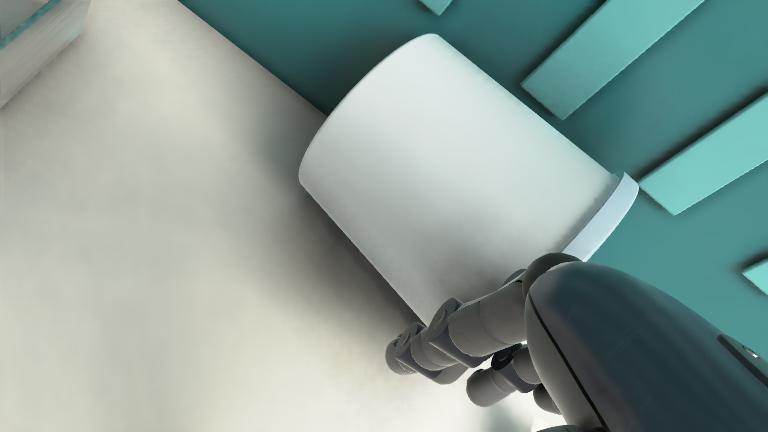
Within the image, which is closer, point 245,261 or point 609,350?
point 609,350

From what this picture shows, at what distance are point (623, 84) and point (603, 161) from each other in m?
0.043

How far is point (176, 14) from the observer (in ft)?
1.019

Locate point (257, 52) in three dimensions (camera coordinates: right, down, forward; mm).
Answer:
(-69, -89, 322)

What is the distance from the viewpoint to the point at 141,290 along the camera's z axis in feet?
0.723

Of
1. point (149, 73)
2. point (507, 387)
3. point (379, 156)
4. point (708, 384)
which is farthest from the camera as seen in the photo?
point (149, 73)

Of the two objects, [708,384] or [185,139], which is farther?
[185,139]

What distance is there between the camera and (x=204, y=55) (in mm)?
306

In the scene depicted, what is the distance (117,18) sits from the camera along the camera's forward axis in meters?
0.286

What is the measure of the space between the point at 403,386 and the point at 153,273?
117mm

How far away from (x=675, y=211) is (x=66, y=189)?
278mm

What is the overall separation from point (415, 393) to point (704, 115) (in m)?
0.183

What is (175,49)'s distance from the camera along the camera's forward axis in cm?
29.7

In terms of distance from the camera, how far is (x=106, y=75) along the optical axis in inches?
10.41

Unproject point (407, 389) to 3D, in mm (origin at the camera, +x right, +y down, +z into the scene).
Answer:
(10, 78, 264)

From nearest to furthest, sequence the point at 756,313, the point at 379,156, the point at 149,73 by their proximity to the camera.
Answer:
1. the point at 379,156
2. the point at 149,73
3. the point at 756,313

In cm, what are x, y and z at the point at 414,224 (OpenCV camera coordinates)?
(1.2, 0.3, 23.0)

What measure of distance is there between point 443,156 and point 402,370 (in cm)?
8.1

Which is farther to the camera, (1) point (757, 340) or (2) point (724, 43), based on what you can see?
(1) point (757, 340)

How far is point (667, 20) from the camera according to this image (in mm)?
245

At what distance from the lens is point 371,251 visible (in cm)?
25.3

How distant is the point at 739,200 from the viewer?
29.1 cm

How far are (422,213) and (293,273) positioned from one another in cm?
7.1
